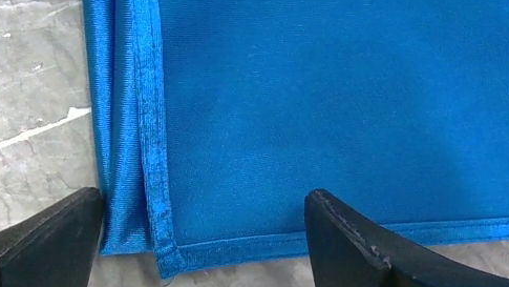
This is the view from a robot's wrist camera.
Is the gripper going to be short of the bright blue cloth napkin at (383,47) even after moving 100 mm in the direction it points? Reply YES or NO.
Answer:
NO
What lateral offset do the fingertips have to make up to be aligned with the bright blue cloth napkin (mm)?
Answer:
right by 66 mm
